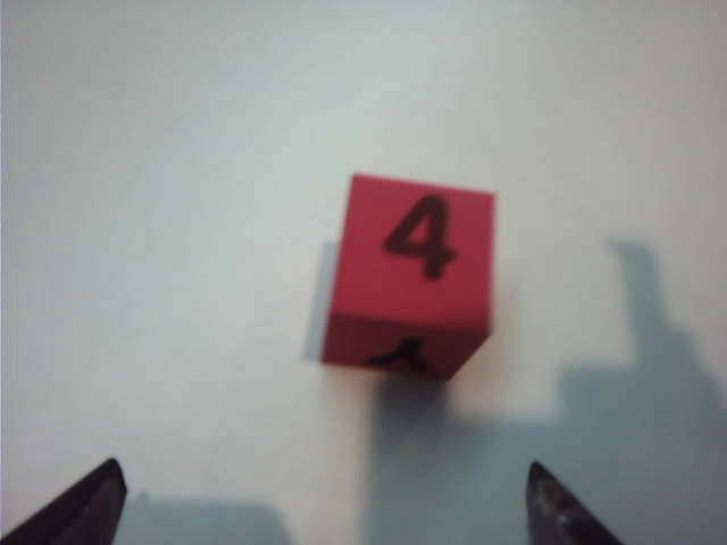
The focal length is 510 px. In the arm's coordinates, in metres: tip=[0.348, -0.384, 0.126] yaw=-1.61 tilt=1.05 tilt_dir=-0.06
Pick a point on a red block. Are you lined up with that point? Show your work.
Red block: pixel (412, 292)
Going straight down, the gripper lands at: (331, 527)
Error right in the image ≈ 0.022 m
Error up in the image ≈ 0.060 m
Image right, in the arm's axes = (cos(yaw), sin(yaw)) = (cos(-1.61), sin(-1.61)) = (-0.039, -0.999)
Image up, in the arm's axes = (-sin(yaw), cos(yaw)) = (0.999, -0.039)
Move = error right × image right + error up × image up = 0.022 × (-0.039, -0.999) + 0.060 × (0.999, -0.039) = (0.059, -0.024) m
New position = tip + move = (0.348, -0.384) + (0.059, -0.024) = (0.407, -0.408) m
Length of the move = √(0.059² + (-0.024)²) = 0.064 m
Lined up (within 0.02 m)? 0.064 ≥ 0.02, so no
